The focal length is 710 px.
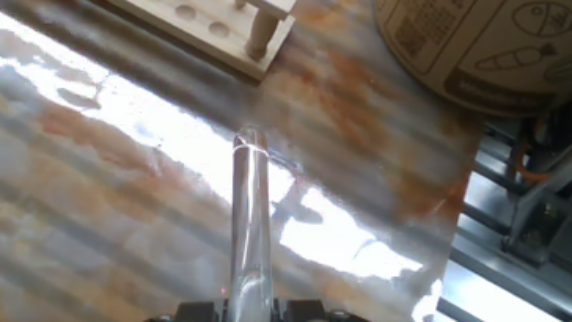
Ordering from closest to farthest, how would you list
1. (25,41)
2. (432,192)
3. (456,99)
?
(25,41) → (432,192) → (456,99)

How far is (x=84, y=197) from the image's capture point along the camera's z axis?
17.75 inches

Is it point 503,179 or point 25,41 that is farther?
point 503,179

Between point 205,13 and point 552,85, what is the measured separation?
0.877ft

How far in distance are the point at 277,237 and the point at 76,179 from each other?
5.36 inches

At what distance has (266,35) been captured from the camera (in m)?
0.500

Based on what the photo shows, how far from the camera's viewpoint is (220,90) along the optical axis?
0.519 meters

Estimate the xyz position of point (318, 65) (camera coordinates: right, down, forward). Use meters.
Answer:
(0.025, -0.076, 0.556)

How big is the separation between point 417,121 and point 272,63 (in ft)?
0.398

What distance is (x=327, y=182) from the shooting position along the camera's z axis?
50.6 centimetres

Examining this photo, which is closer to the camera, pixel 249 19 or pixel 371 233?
pixel 371 233

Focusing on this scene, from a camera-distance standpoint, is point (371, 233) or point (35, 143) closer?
point (35, 143)

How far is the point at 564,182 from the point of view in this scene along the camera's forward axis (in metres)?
0.499

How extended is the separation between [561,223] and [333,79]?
0.638ft

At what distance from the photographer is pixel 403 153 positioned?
536mm

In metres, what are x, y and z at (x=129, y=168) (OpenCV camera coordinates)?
(-0.104, 0.005, 0.469)

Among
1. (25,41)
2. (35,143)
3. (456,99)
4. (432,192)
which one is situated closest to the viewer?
(35,143)

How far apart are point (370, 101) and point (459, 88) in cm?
7.0

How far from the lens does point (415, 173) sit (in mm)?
530

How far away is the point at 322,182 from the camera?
1.655 feet

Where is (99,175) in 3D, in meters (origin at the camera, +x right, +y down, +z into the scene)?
(-0.121, 0.009, 0.461)

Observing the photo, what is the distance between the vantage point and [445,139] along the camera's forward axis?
1.818ft

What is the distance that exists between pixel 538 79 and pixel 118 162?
310mm
